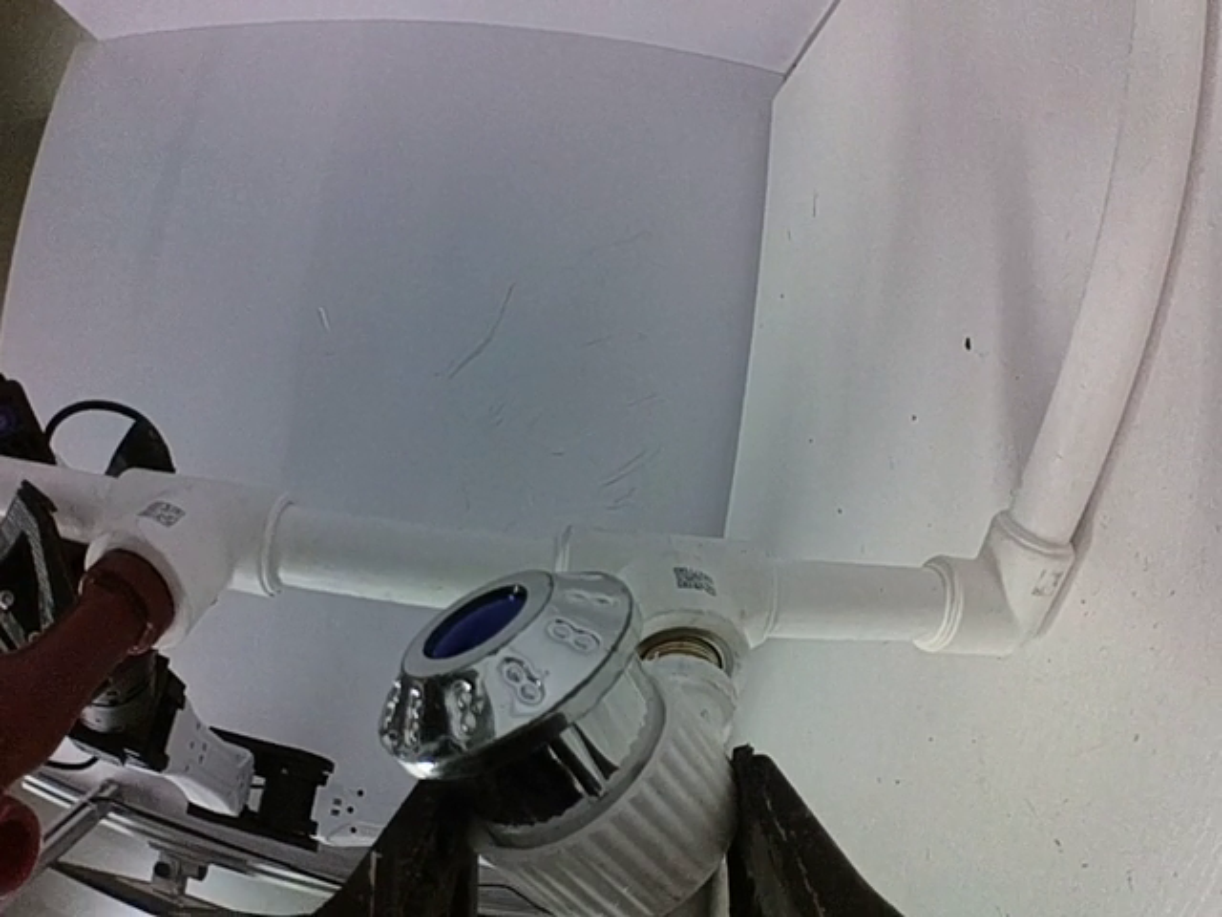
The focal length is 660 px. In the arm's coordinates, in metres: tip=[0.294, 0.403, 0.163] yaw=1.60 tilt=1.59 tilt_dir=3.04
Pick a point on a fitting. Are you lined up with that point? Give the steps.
Fitting: at (690, 579)
Spot straight below the gripper: right of the picture
Offset right in the picture ≈ -0.004 m
Offset up in the picture ≈ 0.079 m
Picture right, in the arm's axes = (cos(yaw), sin(yaw)) = (cos(1.60), sin(1.60)) = (-0.029, 1.000)
Picture up, in the arm's axes = (-sin(yaw), cos(yaw)) = (-1.000, -0.029)
Move = offset right * picture right + offset up * picture up = -0.004 * (-0.029, 1.000) + 0.079 * (-1.000, -0.029) = (-0.079, -0.006) m
Goal = tip + move = (0.294, 0.403) + (-0.079, -0.006) = (0.215, 0.397) m
Distance to move = sqrt((-0.079)^2 + (-0.006)^2) = 0.079 m
Lined up (within 0.02 m)? 0.079 >= 0.02, so no
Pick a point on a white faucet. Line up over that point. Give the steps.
White faucet: at (573, 736)
Spot straight below the gripper: right of the picture
Offset right in the picture ≈ 0.023 m (measured in the arm's xy plane; from this camera angle, the point appears left of the landing spot)
Offset up in the picture ≈ -0.014 m
Picture right, in the arm's axes = (cos(yaw), sin(yaw)) = (cos(1.60), sin(1.60)) = (-0.029, 1.000)
Picture up, in the arm's axes = (-sin(yaw), cos(yaw)) = (-1.000, -0.029)
Move = offset right * picture right + offset up * picture up = 0.023 * (-0.029, 1.000) + (-0.014) * (-1.000, -0.029) = (0.013, 0.023) m
Goal = tip + move = (0.294, 0.403) + (0.013, 0.023) = (0.307, 0.426) m
Distance to move = sqrt(0.013^2 + 0.023^2) = 0.026 m
Lined up before the move (within 0.02 m)? 0.026 >= 0.02, so no
